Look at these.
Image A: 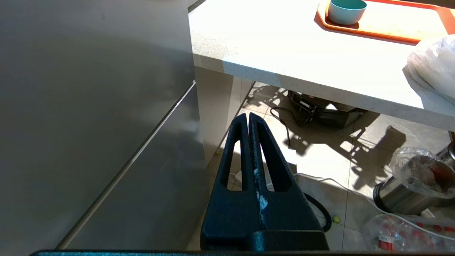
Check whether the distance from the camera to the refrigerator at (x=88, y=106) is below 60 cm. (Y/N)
Y
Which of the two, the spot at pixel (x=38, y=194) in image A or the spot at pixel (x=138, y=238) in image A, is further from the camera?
the spot at pixel (x=138, y=238) in image A
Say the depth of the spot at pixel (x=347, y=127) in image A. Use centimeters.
~152.6 cm
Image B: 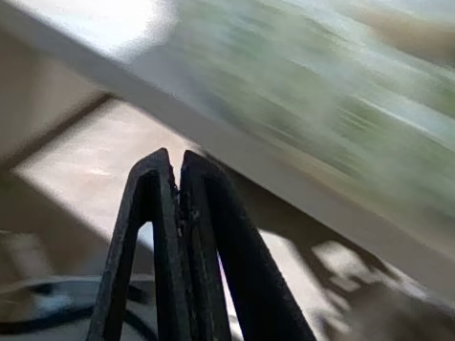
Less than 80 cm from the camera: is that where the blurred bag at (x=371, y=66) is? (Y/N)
Y
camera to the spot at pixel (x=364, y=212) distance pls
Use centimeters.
~46.9 cm
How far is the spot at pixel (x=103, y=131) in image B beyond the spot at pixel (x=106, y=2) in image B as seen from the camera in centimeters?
~103.5 cm
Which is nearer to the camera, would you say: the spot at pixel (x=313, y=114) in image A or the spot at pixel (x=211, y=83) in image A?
the spot at pixel (x=211, y=83) in image A
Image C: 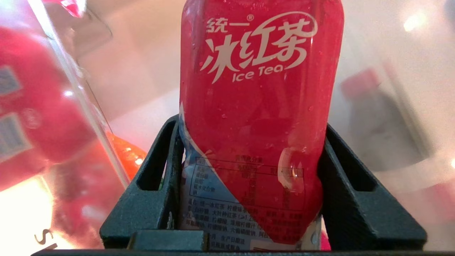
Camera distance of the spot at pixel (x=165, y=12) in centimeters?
~25.2 cm
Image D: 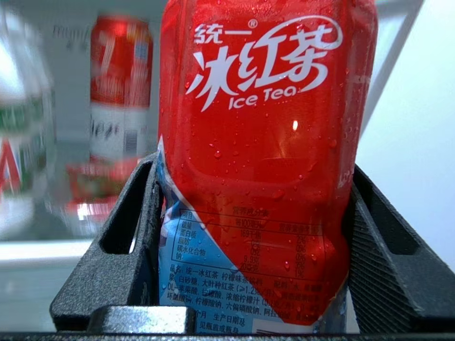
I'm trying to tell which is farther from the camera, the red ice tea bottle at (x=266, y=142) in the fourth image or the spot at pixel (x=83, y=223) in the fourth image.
the spot at pixel (x=83, y=223) in the fourth image
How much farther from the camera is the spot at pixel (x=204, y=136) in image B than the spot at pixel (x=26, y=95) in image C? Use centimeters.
38.9 cm
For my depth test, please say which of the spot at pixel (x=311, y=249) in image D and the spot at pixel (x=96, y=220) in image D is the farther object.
the spot at pixel (x=96, y=220) in image D
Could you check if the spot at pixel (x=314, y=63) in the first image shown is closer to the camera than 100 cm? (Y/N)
Y
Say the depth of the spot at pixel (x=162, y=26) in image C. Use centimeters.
~25.2 cm
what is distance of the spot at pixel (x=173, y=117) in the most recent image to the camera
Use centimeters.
~7.8 cm
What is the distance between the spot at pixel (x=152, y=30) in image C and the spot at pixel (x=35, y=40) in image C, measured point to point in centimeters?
~12.9 cm
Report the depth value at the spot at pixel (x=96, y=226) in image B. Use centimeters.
~140.2 cm
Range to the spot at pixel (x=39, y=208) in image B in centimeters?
~143.1 cm
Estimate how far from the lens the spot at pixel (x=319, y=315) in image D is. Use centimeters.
~7.5 cm
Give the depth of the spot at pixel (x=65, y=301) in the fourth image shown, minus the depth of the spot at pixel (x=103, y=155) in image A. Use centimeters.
-31.3 cm
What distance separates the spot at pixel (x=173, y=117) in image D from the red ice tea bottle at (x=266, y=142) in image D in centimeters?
~2.4 cm
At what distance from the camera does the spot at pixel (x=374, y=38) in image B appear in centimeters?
~41.6 cm
